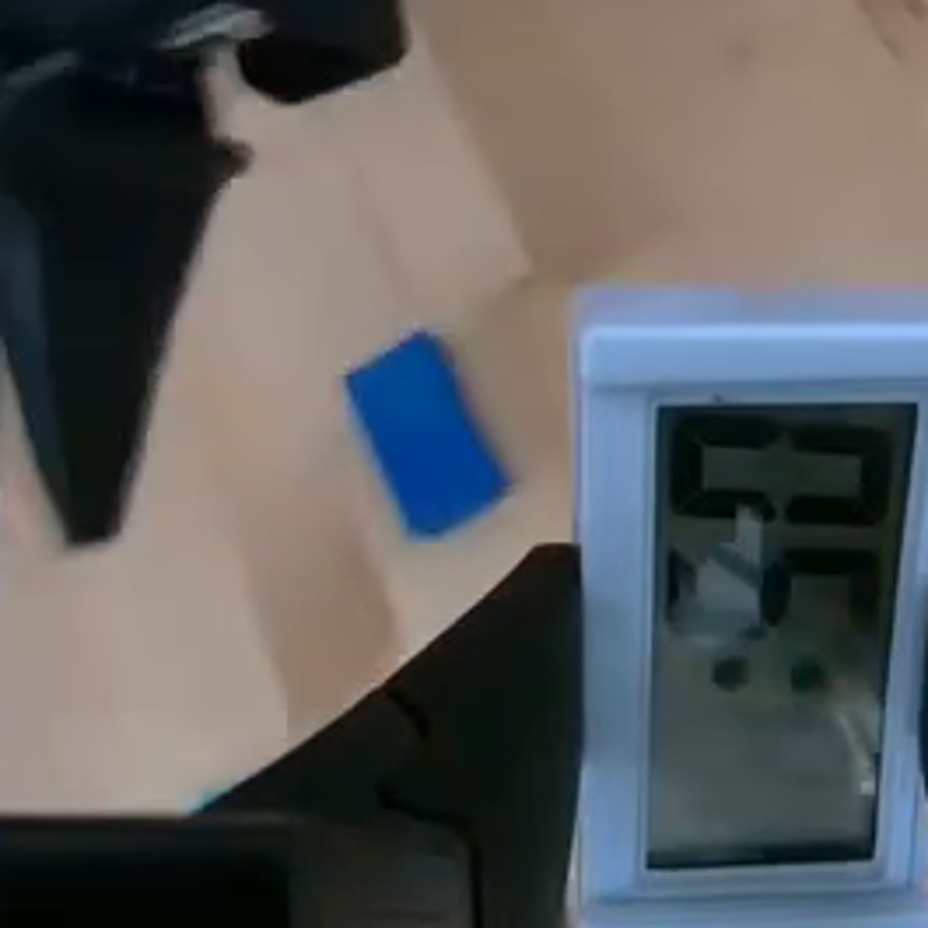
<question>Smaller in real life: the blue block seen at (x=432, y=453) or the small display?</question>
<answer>The small display</answer>
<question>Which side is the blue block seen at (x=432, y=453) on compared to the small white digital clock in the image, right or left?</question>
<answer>Left</answer>
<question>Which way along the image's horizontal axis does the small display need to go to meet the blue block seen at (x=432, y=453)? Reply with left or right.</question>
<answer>Left</answer>
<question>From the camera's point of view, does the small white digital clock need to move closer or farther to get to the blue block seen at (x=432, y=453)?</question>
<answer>Farther</answer>
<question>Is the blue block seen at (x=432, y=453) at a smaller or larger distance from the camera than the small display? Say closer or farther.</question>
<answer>Farther</answer>
